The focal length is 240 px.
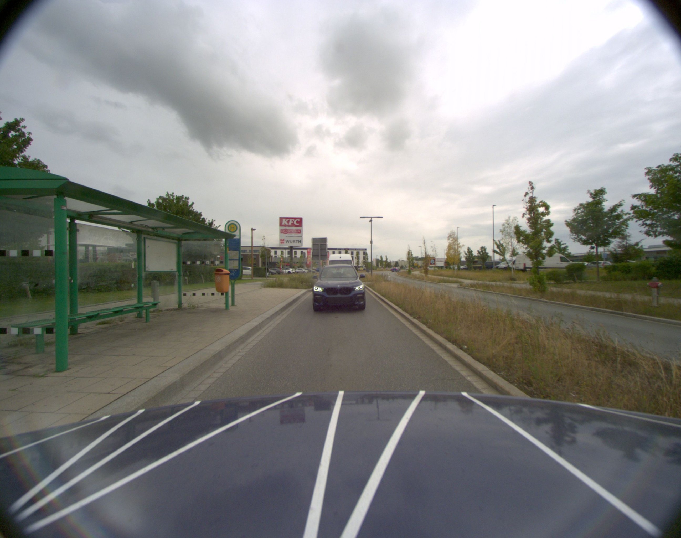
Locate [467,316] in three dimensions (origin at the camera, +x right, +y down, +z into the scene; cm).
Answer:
(294, 104, 561)

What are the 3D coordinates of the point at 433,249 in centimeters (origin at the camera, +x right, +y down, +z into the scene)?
(1941, -478, 5083)

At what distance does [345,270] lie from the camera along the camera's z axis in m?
9.77

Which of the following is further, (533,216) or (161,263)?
(533,216)

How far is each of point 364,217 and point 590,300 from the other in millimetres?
19611

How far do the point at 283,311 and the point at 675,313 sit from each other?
1276 cm

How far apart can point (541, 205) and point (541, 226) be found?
1.17 meters

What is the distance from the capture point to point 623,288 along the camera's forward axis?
13.8 meters

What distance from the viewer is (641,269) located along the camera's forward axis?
16.1m

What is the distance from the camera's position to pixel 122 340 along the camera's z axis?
15.8ft

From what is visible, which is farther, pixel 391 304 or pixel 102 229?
pixel 391 304

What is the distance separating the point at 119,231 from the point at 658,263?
90.3 feet

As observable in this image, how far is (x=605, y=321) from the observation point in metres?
7.50

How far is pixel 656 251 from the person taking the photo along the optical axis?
71.7 meters

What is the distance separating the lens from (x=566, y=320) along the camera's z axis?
7.41m

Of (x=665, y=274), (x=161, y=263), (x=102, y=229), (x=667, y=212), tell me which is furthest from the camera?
(x=665, y=274)

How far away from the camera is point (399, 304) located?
8890mm

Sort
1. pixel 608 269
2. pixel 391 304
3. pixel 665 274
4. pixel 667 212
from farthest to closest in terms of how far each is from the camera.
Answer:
pixel 608 269
pixel 665 274
pixel 667 212
pixel 391 304

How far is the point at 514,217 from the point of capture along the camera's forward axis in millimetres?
25014

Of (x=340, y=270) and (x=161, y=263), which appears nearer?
(x=161, y=263)

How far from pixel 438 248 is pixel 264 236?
34.8 m

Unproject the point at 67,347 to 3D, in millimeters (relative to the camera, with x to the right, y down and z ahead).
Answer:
(-4946, 1369, 4314)

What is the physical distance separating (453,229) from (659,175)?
26384mm
